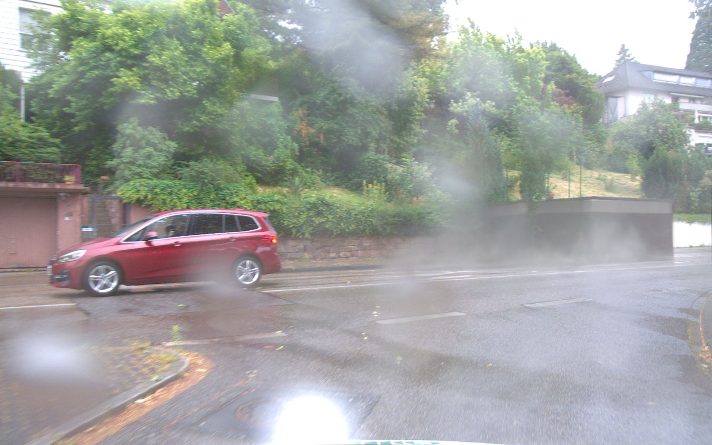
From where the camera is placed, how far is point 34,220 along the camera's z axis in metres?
17.5

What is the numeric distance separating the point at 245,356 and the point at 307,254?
1557 centimetres

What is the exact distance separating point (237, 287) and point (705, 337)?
8.61 meters

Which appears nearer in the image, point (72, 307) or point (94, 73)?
point (72, 307)

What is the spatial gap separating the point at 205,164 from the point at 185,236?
8.49 m

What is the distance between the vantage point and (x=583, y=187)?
4031 cm

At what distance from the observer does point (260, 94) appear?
2819 cm

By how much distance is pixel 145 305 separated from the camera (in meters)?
9.93

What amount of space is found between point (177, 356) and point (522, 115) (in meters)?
28.1

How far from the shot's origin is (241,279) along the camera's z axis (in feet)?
40.4

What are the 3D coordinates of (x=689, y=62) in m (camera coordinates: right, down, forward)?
(3.83, -1.75, 7.00)

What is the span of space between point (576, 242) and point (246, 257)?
21.5 m

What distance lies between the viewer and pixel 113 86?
20.6 meters

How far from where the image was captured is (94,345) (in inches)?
252

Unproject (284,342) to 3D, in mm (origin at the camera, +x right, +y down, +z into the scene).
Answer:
(-921, 1403, 7161)

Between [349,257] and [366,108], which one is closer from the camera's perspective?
[349,257]

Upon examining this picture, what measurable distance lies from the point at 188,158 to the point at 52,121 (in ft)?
17.5

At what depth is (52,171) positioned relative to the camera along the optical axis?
19747mm

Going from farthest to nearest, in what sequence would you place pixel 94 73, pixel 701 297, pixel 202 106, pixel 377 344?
1. pixel 202 106
2. pixel 94 73
3. pixel 701 297
4. pixel 377 344

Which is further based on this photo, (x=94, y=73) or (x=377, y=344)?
(x=94, y=73)

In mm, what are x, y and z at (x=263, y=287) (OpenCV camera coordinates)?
(-1999, 1342, 12176)

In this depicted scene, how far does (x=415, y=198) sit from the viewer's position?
81.9ft

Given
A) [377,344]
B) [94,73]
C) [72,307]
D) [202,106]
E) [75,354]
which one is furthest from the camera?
[202,106]
